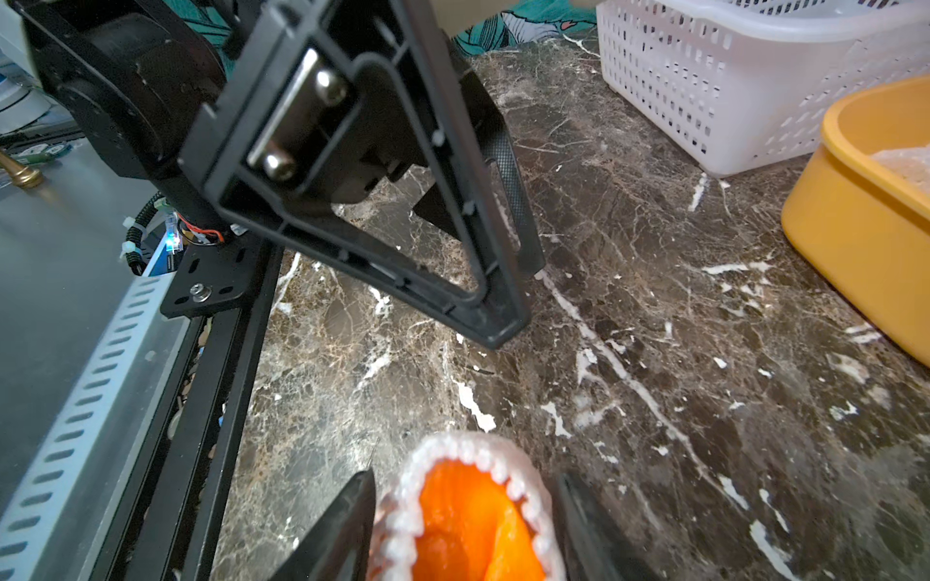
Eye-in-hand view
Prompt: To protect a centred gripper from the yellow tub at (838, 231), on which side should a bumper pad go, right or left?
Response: right

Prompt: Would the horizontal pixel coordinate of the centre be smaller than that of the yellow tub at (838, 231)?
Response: yes

